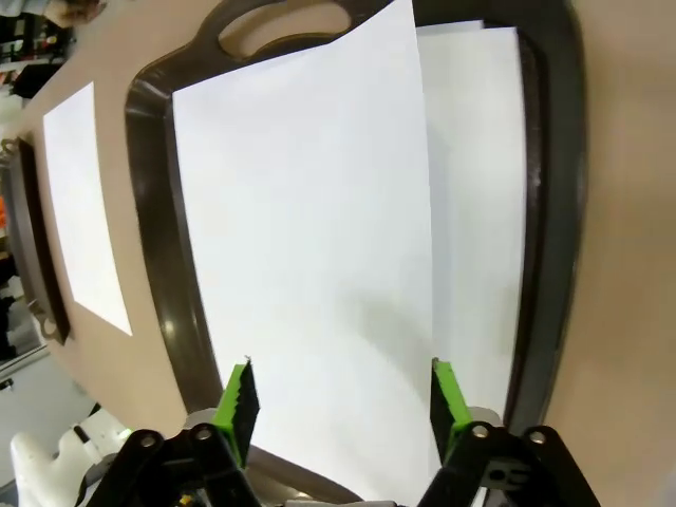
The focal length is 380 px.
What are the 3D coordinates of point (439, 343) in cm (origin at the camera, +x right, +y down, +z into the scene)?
(5.1, 4.0, 18.7)

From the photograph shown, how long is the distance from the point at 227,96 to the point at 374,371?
0.19 meters

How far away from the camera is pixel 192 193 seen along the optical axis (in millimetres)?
255

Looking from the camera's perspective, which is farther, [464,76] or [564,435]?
[564,435]

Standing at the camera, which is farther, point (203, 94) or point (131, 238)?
point (131, 238)

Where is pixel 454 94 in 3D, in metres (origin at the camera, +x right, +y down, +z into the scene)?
(0.049, -0.074, 0.148)

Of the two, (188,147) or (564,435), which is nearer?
(564,435)

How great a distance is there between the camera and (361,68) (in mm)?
166

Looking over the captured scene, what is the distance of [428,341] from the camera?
190 mm

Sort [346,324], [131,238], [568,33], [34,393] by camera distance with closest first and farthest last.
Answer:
[568,33] → [346,324] → [131,238] → [34,393]

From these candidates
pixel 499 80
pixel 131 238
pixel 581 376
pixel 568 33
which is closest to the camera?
pixel 568 33

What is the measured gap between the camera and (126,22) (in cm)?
25.6

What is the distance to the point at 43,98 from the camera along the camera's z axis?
0.40 meters

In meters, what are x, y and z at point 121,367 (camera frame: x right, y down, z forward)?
(-0.310, 0.144, 0.467)

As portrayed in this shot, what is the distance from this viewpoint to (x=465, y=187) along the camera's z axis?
0.522ft

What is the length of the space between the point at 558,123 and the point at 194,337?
0.30m

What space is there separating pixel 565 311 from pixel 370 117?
0.12 meters

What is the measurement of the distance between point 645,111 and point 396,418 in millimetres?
210

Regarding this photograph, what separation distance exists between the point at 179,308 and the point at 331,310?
15.2 cm

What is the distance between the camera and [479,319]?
17.3cm

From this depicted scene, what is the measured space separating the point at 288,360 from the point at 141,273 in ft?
0.64

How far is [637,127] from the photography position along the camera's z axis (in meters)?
0.12

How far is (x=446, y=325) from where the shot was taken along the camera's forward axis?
0.18 meters
